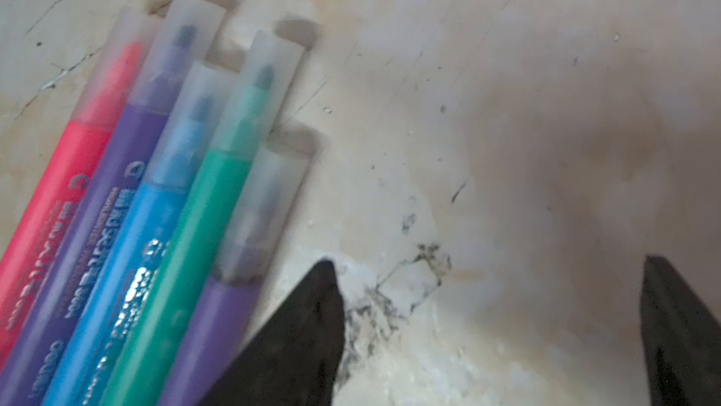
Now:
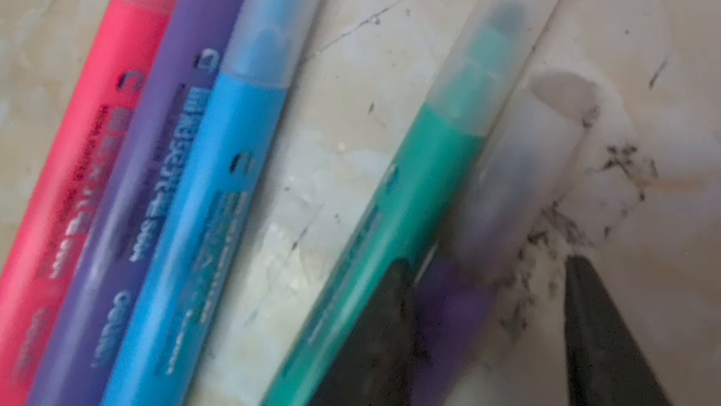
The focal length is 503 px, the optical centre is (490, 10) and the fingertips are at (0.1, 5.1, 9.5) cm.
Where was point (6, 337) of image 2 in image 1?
out of view
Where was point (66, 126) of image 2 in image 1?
[28, 215]
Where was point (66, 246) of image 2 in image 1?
[19, 305]
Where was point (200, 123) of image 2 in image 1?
[125, 216]
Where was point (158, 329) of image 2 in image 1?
[80, 370]
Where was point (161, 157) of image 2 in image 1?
[95, 240]
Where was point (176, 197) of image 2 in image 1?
[103, 270]
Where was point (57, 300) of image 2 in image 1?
[8, 345]
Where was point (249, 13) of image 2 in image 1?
[168, 137]
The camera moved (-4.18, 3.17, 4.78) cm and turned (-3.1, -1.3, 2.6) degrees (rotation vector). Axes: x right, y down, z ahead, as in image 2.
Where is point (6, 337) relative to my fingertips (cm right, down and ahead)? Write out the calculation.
Same point in image 1: out of view, so can't triangulate
Depth by eye ≈ 10.7 cm
Right of the camera ≈ -10.3 cm
Down from the camera ≈ 6.5 cm
From the fingertips = (right, down, depth) − fingertips = (-10.3, 6.5, 10.7) − (0.1, 5.1, 9.5) = (-10.4, 1.4, 1.2) cm
Is that point where the fingertips would close? no
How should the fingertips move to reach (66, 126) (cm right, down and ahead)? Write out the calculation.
Same point in image 1: (28, 215)
Lens distortion: small, but non-square pixels can throw off triangulation
Depth by eye ≈ 11.3 cm
Right of the camera = (x − centre x) × depth / focal length = (66 − 490) × 11.3 / 503 = -9.5 cm
Down from the camera = (y − centre y) × depth / focal length = (126 − 10) × 11.3 / 503 = 2.6 cm
From the fingertips = (right, down, depth) − fingertips = (-9.5, 2.6, 11.3) − (0.1, 5.1, 9.5) = (-9.6, -2.5, 1.8) cm
Is that point where the fingertips would close? no
